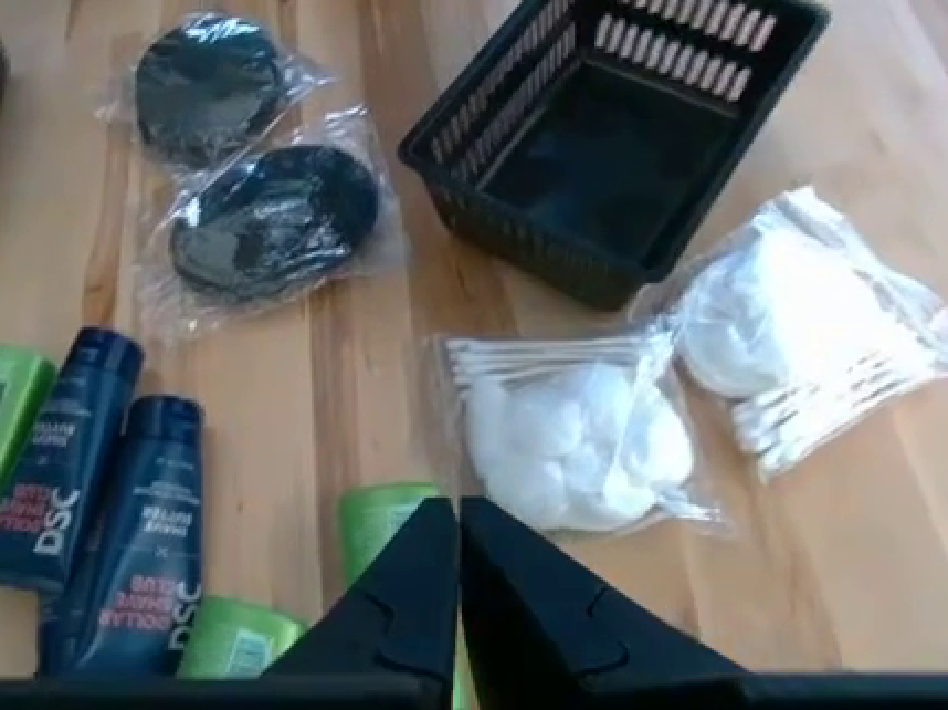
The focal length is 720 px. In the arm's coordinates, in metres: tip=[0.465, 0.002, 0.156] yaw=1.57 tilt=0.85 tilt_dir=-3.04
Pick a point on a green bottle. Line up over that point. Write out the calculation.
Green bottle: pixel (1, 385)
Where the gripper would land: (478, 662)
Error right in the picture ≈ -0.181 m
Error up in the picture ≈ 0.100 m
Picture right, in the arm's axes = (cos(yaw), sin(yaw)) = (cos(1.57), sin(1.57)) = (0.001, 1.000)
Picture up, in the arm's axes = (-sin(yaw), cos(yaw)) = (-1.000, 0.001)
Move = error right × picture right + error up × picture up = -0.181 × (0.001, 1.000) + 0.100 × (-1.000, 0.001) = (-0.100, -0.181) m
Goal = tip + move = (0.465, 0.002) + (-0.100, -0.181) = (0.365, -0.179) m
Length of the move = √((-0.100)² + (-0.181)²) = 0.207 m
Already lined up (within 0.02 m)? 0.207 ≥ 0.02, so no
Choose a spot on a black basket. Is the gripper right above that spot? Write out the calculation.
Black basket: pixel (575, 147)
Where the gripper would land: (478, 662)
Error right in the picture ≈ 0.056 m
Error up in the picture ≈ 0.225 m
Picture right, in the arm's axes = (cos(yaw), sin(yaw)) = (cos(1.57), sin(1.57)) = (0.001, 1.000)
Picture up, in the arm's axes = (-sin(yaw), cos(yaw)) = (-1.000, 0.001)
Move = error right × picture right + error up × picture up = 0.056 × (0.001, 1.000) + 0.225 × (-1.000, 0.001) = (-0.225, 0.056) m
Goal = tip + move = (0.465, 0.002) + (-0.225, 0.056) = (0.240, 0.058) m
Length of the move = √((-0.225)² + 0.056²) = 0.232 m
Lined up (within 0.02 m)? 0.232 ≥ 0.02, so no
